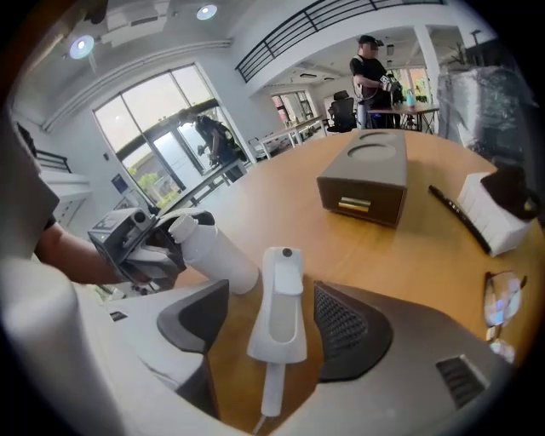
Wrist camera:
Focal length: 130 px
<question>Is the bottle at [218, 256] nearer to the camera than the point at [306, 218], or the other way round? Answer in a sentence.</question>
<answer>I'd say the bottle at [218, 256].</answer>
<question>Could you estimate how far the point at [179, 112] is from the camera? (in cm) Tell me briefly.</question>
<answer>Maybe 303 centimeters.</answer>
<question>Depth estimate for the point at [312, 131], please. (in cm) Tell me briefly.</question>
<answer>617 centimeters, roughly.</answer>
